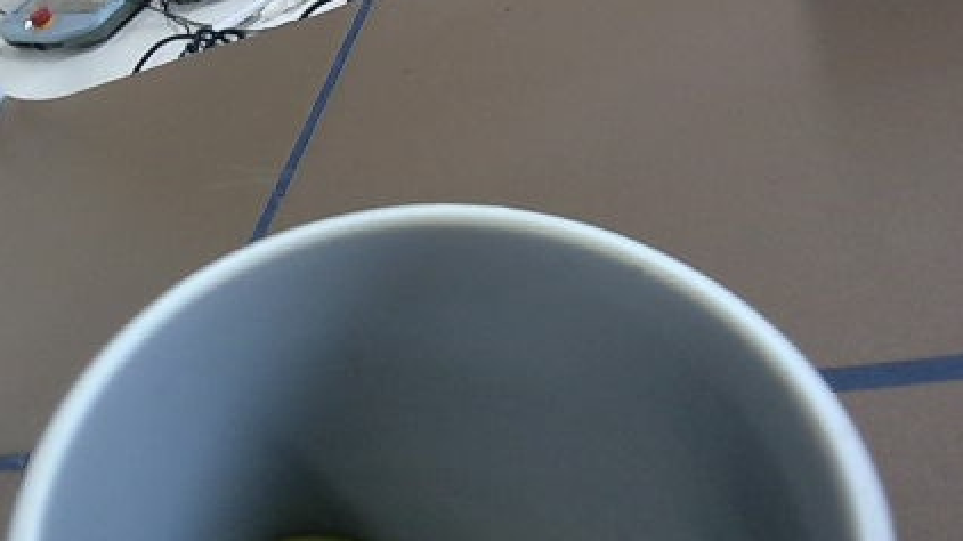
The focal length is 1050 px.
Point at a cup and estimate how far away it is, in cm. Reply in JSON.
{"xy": [505, 398], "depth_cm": 15.1}
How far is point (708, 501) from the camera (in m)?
0.130
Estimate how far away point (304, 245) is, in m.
0.142
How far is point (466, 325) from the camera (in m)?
0.148
